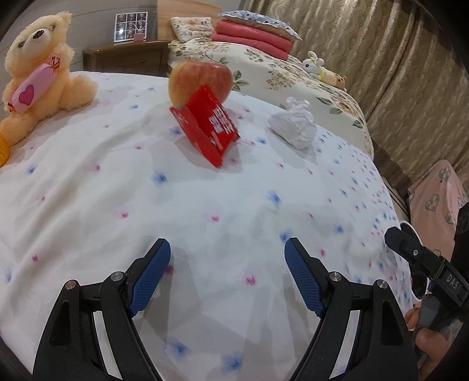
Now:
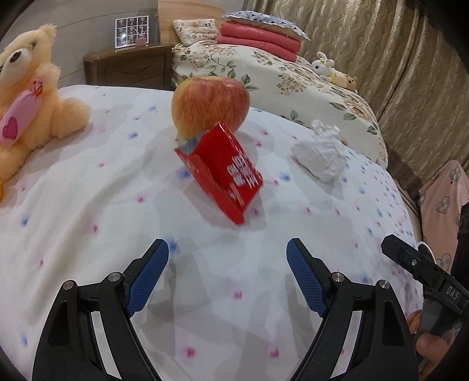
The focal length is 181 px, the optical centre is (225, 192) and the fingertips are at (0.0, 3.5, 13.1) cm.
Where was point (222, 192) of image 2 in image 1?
[205, 137]
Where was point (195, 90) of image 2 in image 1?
[188, 68]
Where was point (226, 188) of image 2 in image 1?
[208, 135]
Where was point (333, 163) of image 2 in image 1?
[304, 130]
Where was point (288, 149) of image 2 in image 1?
[266, 122]
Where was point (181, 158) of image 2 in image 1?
[174, 114]
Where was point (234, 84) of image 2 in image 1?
[220, 66]
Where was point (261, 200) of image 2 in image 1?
[238, 153]
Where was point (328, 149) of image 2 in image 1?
[299, 118]
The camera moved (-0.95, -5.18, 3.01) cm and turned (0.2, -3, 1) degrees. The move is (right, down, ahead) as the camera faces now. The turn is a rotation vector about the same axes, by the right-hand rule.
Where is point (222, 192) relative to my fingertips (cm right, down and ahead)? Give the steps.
In image 1: (205, 137)
Lens distortion: small
Without the rotation = (205, 137) rotated by (-0.2, 3, -1) degrees = (214, 138)
Parallax in y = 138 - 192 = -54 px
Pixels from centre = 138 - 192 = -54 px
Depth = (focal length * move down - pixels from centre * move ahead) / parallax = (181 * (-5.18) - (-54) * 3.01) / (-54) = (-937.58 - (-162.54)) / (-54) = -775.04 / (-54) = 14.4 cm
Right of the camera = (x - centre x) * depth / focal length = (222 - 225) * 14.4 / 181 = -0.2 cm
Down from the camera = (y - centre y) * depth / focal length = (192 - 192) * 14.4 / 181 = 0.0 cm
Offset = (right, down, depth) - fingertips = (-0.2, 0.0, 14.4) - (0.0, 3.5, 13.1) = (-0.2, -3.5, 1.3) cm
Would closing now pinch that exact spot? no
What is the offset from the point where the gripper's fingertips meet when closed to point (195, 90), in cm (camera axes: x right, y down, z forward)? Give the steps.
In image 1: (188, 68)
Lens distortion: too large to triangulate
Depth ≈ 15.7 cm
Right of the camera ≈ -3.0 cm
Down from the camera ≈ -10.1 cm
Offset = (right, down, depth) - fingertips = (-3.0, -10.1, 15.7) - (0.0, 3.5, 13.1) = (-3.0, -13.6, 2.6) cm
Would closing now pinch that exact spot? no
